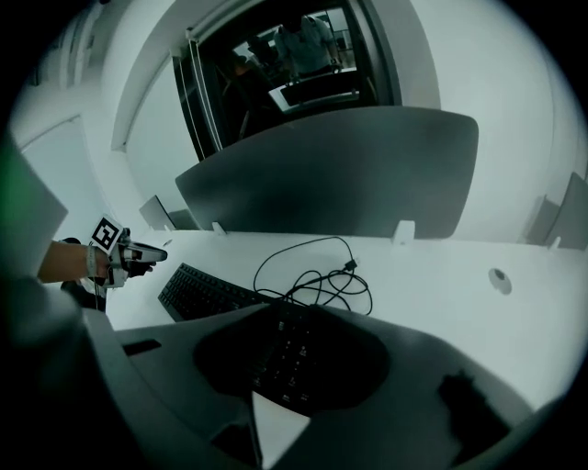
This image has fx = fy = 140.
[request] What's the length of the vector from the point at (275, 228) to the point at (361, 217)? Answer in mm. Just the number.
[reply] 221
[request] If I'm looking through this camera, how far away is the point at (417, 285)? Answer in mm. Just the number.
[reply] 182
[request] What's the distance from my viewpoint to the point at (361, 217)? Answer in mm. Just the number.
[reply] 265
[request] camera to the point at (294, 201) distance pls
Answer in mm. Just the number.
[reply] 297
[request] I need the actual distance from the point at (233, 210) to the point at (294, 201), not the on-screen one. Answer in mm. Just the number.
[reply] 203
